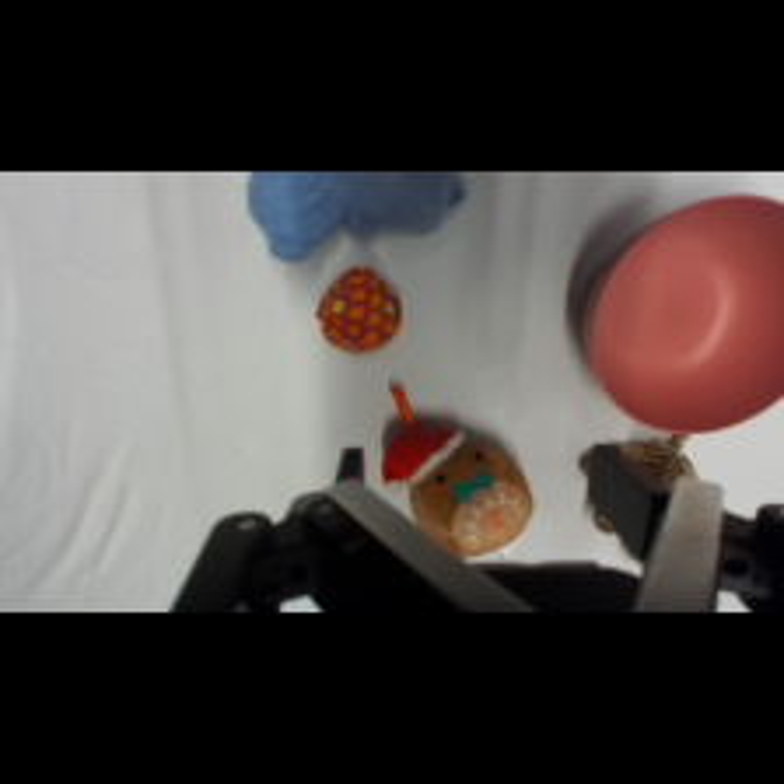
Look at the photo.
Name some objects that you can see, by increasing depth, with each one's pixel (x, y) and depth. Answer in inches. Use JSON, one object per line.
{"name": "blue plush toy", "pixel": [295, 211], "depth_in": 11.1}
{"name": "orange patterned ball", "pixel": [358, 313], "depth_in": 12.5}
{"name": "gingerbread plush toy", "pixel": [467, 495], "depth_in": 13.3}
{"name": "pink bowl", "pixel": [687, 330], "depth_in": 14.2}

